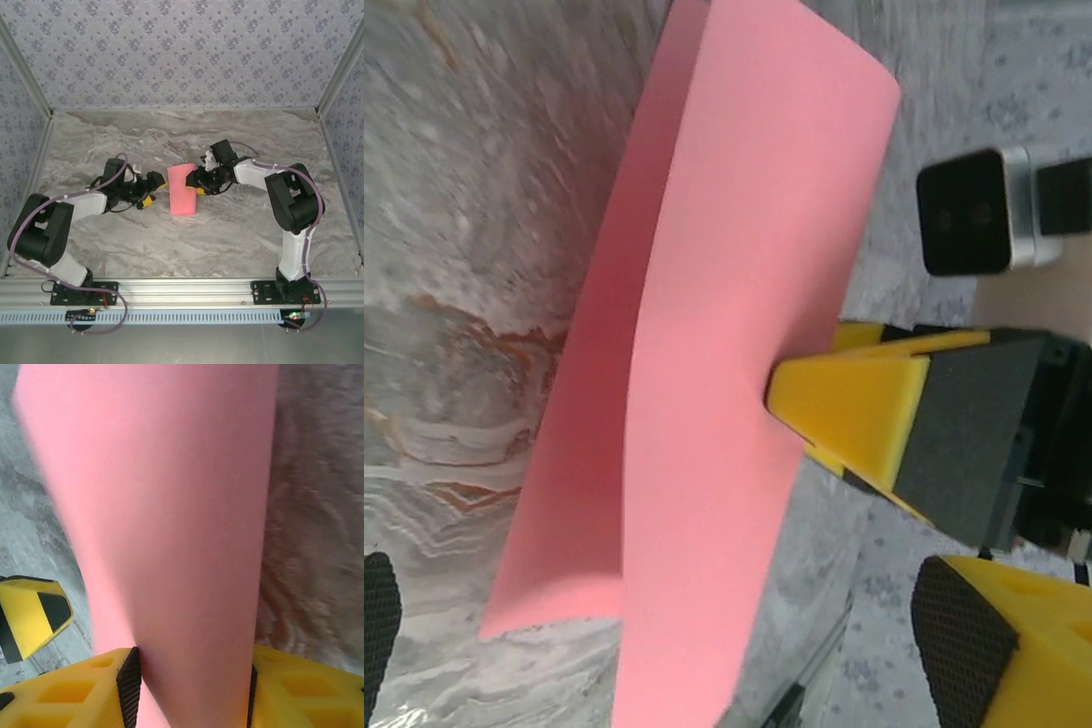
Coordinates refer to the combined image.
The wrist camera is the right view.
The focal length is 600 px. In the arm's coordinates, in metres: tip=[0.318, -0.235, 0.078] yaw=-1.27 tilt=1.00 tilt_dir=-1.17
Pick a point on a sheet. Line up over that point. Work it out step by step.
Sheet: at (730, 380)
Where the gripper would land: (400, 472)
Gap right in the image ≈ 0.079 m
Gap up in the image ≈ 0.003 m
Image right, in the arm's axes = (cos(yaw), sin(yaw)) = (cos(-1.27), sin(-1.27)) = (0.296, -0.955)
Image up, in the arm's axes = (-sin(yaw), cos(yaw)) = (0.955, 0.296)
Move = gap right × image right + gap up × image up = 0.079 × (0.296, -0.955) + 0.003 × (0.955, 0.296) = (0.026, -0.075) m
Target = tip + move = (0.318, -0.235) + (0.026, -0.075) = (0.344, -0.310) m
Distance to move = √(0.026² + (-0.075)²) = 0.079 m
Already lined up (within 0.02 m)? 0.079 ≥ 0.02, so no
